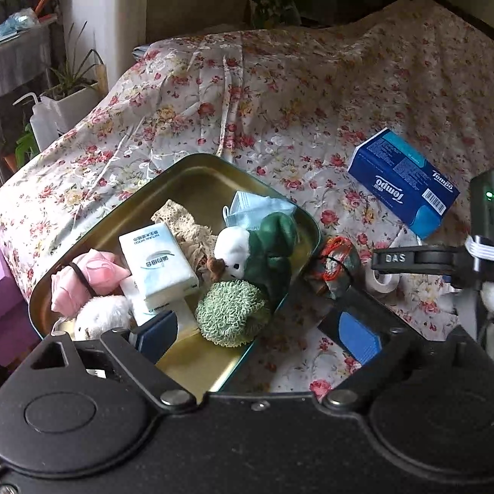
Query: Take the green knitted ball seen at column 233, row 312 as the reference point: in the frame, is the squeeze bottle seen at column 43, row 122 up or down from it?
Result: Up
Query: Using the gold tin tray seen at column 197, row 179 as the anchor, which vertical direction in the image is the green knitted ball seen at column 233, row 312? Answer up or down.
Result: Down
Query: The green knitted ball seen at column 233, row 312 stays put while the squeeze bottle seen at column 43, row 122 is moved to it. Is that move closer to the camera or farther from the camera?
Result: Closer
Query: is a 4 inches opening between the fingers too small for the green knitted ball seen at column 233, row 312?
Result: No
Query: To put the white tissue pack seen at column 157, row 262 where the white-and-green plush seen at column 258, row 251 is, should it go right or left in the photo?
Result: Right
Query: The squeeze bottle seen at column 43, row 122 is the goal: which vertical direction on screen gets the blue mask seen at column 258, row 207 there?
Result: Up
Query: Thinking about the gold tin tray seen at column 197, row 179, would the white tissue pack seen at column 157, row 262 need to go farther away from the camera or closer to the camera to end up in the same spot?
Result: Farther
Query: To get to the green knitted ball seen at column 233, row 312 in this view, which way must the squeeze bottle seen at column 43, row 122 slide, left or right?
Result: Right
